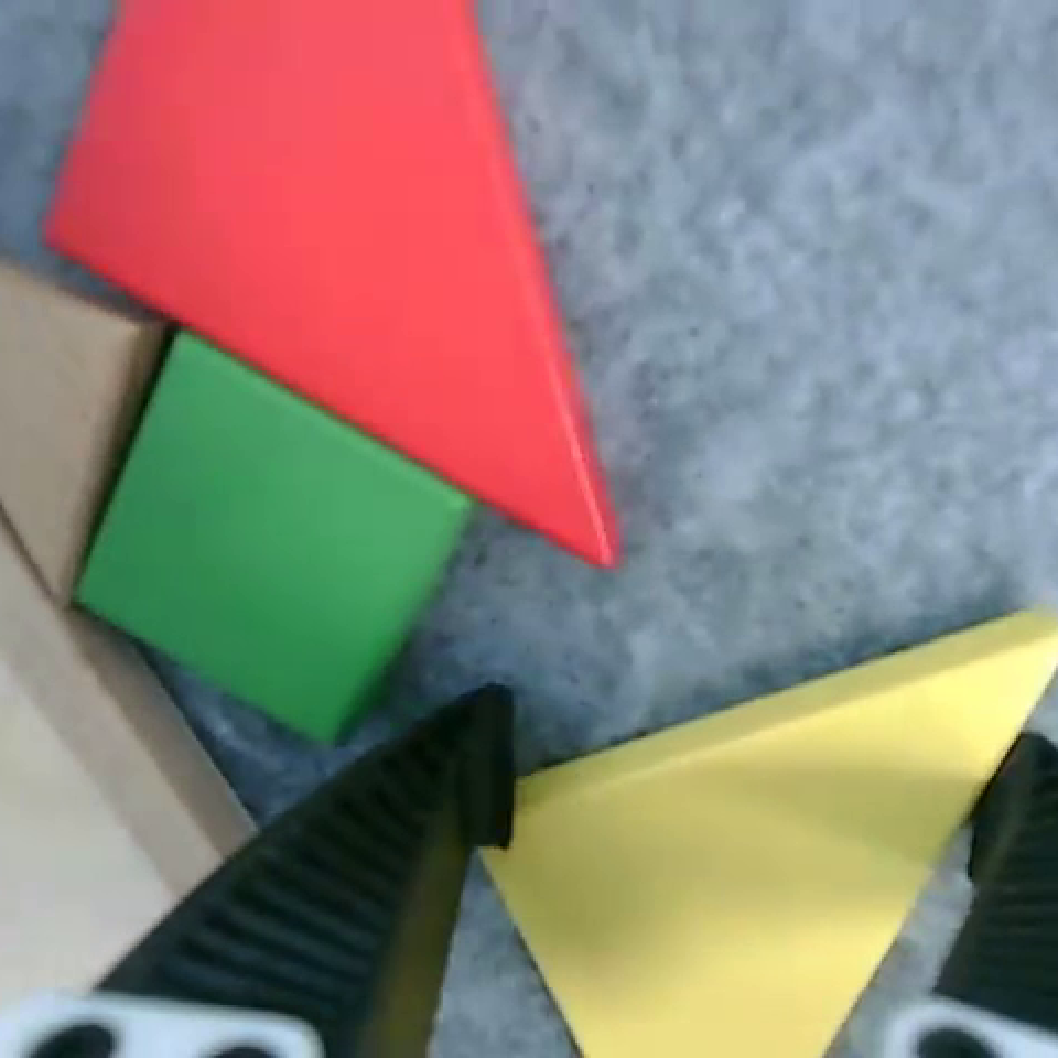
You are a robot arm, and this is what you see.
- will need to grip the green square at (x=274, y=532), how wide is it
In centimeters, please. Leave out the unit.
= 3.5
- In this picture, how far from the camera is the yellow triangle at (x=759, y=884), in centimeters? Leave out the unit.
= 11.2
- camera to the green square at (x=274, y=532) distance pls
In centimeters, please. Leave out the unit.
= 10.6
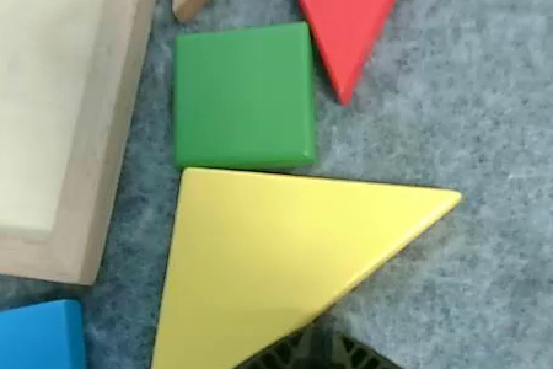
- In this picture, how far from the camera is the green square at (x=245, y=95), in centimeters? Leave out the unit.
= 13.9
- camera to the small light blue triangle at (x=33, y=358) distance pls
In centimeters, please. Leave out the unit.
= 13.6
